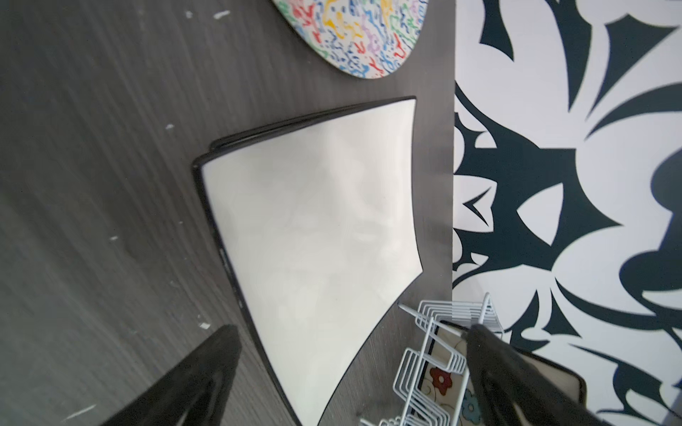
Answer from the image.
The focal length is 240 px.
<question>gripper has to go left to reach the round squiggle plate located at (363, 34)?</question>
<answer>No.</answer>
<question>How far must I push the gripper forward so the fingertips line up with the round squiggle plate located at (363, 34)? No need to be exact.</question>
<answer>Something like 8 inches.</answer>
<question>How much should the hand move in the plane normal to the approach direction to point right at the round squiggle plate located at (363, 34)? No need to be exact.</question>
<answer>Move the gripper 1 inch right and 5 inches up.</answer>
